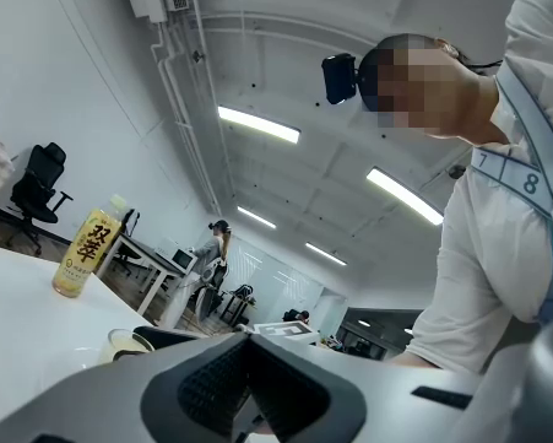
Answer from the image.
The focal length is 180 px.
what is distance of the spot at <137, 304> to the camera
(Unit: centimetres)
199.2
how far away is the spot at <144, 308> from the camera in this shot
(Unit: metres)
1.431
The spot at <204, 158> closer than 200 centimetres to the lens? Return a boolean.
False
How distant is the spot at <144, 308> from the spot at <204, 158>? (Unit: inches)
140.6
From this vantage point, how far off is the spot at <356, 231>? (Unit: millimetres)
4732
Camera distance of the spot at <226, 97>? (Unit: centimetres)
305.2
